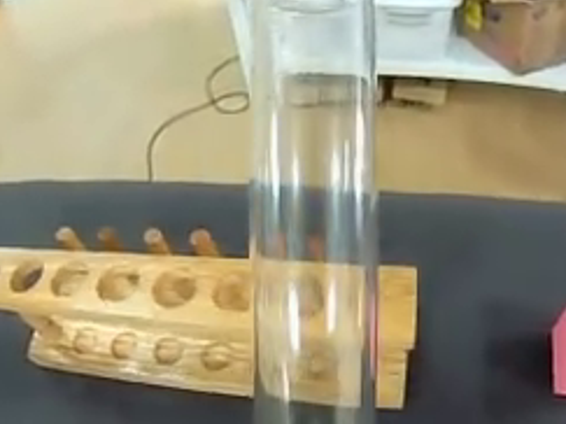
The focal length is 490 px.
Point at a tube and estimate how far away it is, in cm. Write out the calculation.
Location: (310, 227)
Endpoints: (255, 373), (373, 373)
Size in pixels = 373 - 255 = 118 px
Real size ≈ 2.4 cm
Distance = focal length * real size / size in pixels = 490 * 2.4 / 118 = 10.0 cm
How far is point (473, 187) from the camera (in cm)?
135.5
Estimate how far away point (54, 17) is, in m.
2.436
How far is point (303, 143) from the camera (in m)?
0.093
